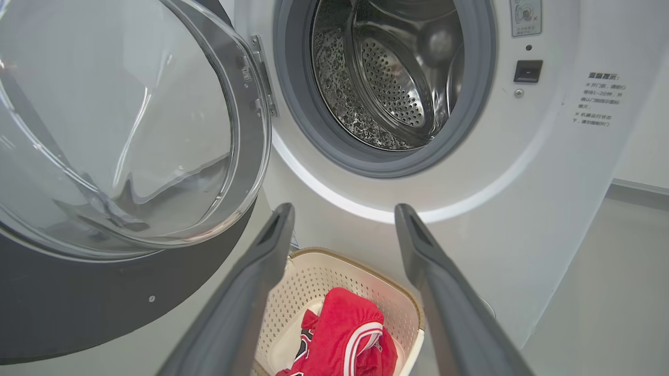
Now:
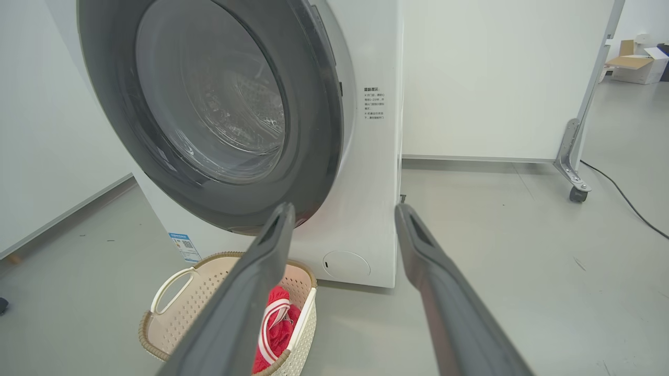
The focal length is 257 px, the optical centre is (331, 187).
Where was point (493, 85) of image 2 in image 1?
out of view
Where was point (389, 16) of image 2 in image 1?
out of view
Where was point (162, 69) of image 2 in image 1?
[294, 36]
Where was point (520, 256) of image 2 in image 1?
out of view
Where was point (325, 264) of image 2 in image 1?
hidden
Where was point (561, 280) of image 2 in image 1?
out of view
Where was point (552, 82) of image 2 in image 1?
out of view
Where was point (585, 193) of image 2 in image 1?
out of view
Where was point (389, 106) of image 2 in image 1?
[628, 108]
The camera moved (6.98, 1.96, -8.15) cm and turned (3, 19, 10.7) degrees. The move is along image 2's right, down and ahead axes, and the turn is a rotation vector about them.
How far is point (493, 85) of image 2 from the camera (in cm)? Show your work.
Same point in image 1: out of view, so can't triangulate
Depth by eye ≈ 75.7 cm
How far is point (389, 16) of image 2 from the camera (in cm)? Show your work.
Same point in image 1: out of view, so can't triangulate
Depth by eye ≈ 28.6 cm
